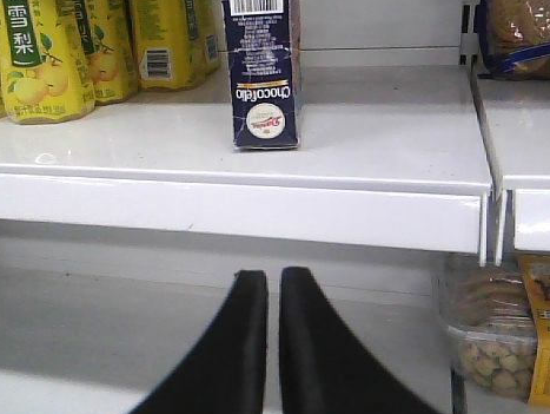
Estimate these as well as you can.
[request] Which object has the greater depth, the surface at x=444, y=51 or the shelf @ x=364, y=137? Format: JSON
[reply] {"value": "surface at x=444, y=51"}
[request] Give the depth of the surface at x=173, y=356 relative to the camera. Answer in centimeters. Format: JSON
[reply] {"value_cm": 67.7}
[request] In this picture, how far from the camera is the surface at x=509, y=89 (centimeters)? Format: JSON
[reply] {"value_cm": 47.1}
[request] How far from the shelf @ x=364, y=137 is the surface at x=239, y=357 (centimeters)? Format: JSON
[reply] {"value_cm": 31.2}
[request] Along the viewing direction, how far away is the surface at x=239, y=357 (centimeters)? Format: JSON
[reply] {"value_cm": 8.4}
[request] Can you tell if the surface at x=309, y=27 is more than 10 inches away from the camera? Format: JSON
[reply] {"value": true}
